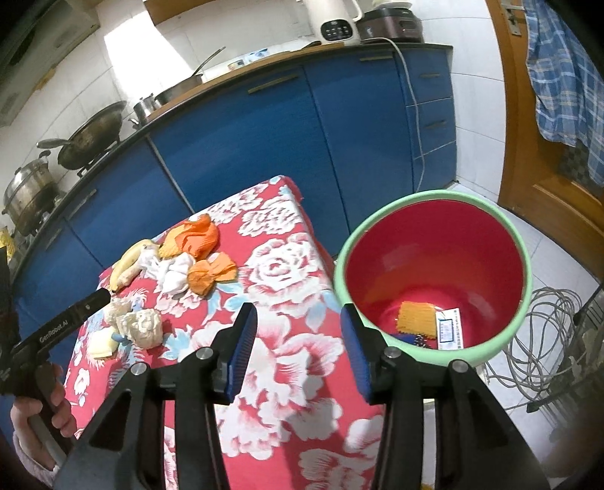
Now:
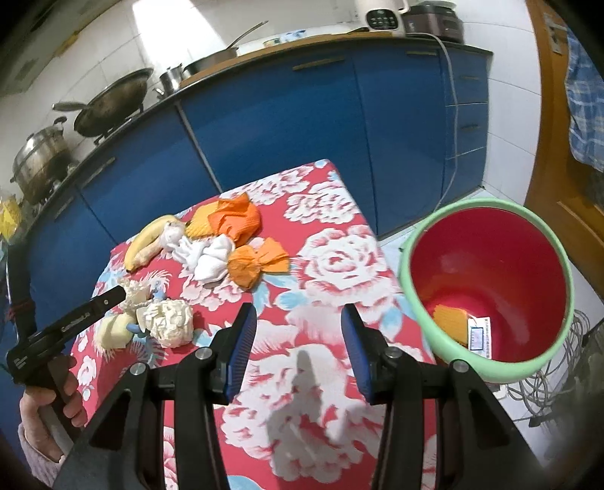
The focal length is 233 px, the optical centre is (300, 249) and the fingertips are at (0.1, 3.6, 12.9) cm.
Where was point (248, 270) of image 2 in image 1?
[203, 280]
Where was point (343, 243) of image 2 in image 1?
[282, 250]
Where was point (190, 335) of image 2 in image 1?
[160, 337]
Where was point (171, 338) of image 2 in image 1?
[142, 340]
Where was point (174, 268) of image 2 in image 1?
[150, 285]
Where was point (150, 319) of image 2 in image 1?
[125, 324]
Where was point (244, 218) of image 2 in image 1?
[203, 237]
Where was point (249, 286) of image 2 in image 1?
[204, 293]
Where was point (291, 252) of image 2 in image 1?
[240, 262]
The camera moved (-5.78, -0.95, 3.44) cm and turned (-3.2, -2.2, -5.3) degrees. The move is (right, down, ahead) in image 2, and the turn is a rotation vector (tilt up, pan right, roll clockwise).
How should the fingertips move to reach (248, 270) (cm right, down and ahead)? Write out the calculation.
In image 1: (203, 280)
Lens distortion: too large to triangulate
Depth ~ 24.2 cm
Right of the camera = (x - centre x) * depth / focal length = (248 - 300) * 24.2 / 233 = -5.4 cm
Down from the camera = (y - centre y) * depth / focal length = (270 - 249) * 24.2 / 233 = 2.2 cm
From the fingertips = (right, down, depth) - fingertips = (-5.4, 2.2, 24.2) - (0.1, 3.6, 12.9) = (-5.5, -1.4, 11.3) cm
Is that point where the fingertips would close? no
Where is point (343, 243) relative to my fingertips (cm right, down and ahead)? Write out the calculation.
In image 1: (282, 250)
Lens distortion: small
Without the rotation = (282, 250) rotated by (3.2, 2.2, 5.3) degrees = (292, 236)
Disparity in x = 292 - 343 = -51 px
Pixels from centre = 292 - 300 = -8 px
Depth = (focal length * move right - pixels from centre * move ahead) / disparity = (233 * (-5.78) - (-8) * 3.44) / (-51) = (-1346.74 - (-27.52)) / (-51) = -1319.22 / (-51) = 25.9 cm
Right of the camera = (x - centre x) * depth / focal length = (343 - 300) * 25.9 / 233 = 4.8 cm
Down from the camera = (y - centre y) * depth / focal length = (243 - 249) * 25.9 / 233 = -0.7 cm
From the fingertips = (right, down, depth) - fingertips = (4.8, -0.7, 25.9) - (0.1, 3.6, 12.9) = (4.7, -4.3, 13.0) cm
Is that point where the fingertips would close? no
